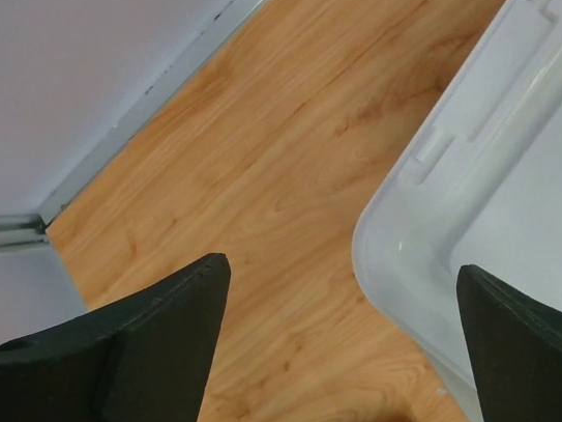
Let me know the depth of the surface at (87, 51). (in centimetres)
38.9cm.
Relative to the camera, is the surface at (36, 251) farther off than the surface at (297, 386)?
Yes.
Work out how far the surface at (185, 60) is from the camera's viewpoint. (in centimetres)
44.0cm.
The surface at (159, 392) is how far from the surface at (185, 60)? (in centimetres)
39.0cm.
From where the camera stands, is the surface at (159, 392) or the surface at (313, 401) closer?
The surface at (159, 392).
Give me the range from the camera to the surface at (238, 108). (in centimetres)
40.7cm.
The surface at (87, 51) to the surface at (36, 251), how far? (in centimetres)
28.0cm.
